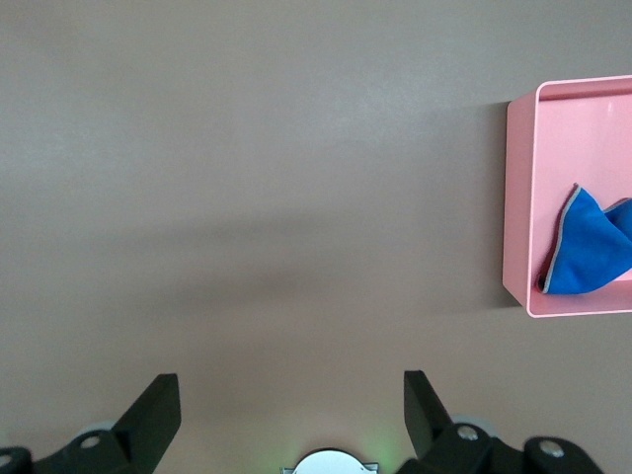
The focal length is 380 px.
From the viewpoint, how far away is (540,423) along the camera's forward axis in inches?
27.37

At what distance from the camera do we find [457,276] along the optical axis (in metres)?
0.641

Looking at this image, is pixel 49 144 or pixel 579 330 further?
pixel 579 330

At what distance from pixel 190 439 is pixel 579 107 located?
0.883m

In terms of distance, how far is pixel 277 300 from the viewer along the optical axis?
0.660 m

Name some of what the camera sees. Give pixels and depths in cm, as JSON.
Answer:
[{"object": "blue cloth", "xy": [588, 247], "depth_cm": 56.7}, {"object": "pink bin", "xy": [518, 198], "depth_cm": 56.0}]

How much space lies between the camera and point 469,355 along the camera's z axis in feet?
2.202

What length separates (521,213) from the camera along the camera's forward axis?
55.0 cm

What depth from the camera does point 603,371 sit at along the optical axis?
67.0 cm

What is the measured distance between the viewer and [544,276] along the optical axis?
625 millimetres

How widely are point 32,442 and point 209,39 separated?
2.689 feet

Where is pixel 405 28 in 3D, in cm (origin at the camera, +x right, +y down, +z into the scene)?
(12.9, -31.2, 56.2)

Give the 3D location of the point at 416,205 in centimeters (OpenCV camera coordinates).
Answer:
(15.8, -5.3, 61.8)

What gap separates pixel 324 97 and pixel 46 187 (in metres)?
0.481

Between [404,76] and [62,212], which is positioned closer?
[404,76]

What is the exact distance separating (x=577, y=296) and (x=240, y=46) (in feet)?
2.114

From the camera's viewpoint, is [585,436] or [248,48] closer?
[248,48]

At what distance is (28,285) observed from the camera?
2.193 ft
